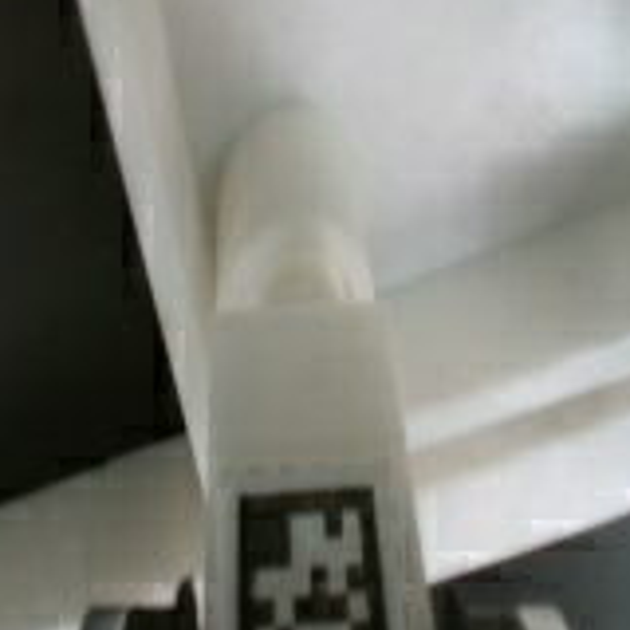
[INFO] deeper of the point at (163, 222) and the point at (521, 537): the point at (521, 537)
[INFO] the point at (419, 143) z-depth: 149 millimetres
[INFO] the point at (509, 580) rearward offset from the point at (486, 159): 56 millimetres
[INFO] measured distance the point at (568, 348) to the point at (163, 222): 90 millimetres
[INFO] the point at (509, 580) ↔ the point at (521, 537) distance: 53 millimetres
[INFO] sensor-to-point at (568, 348) distance: 142 millimetres
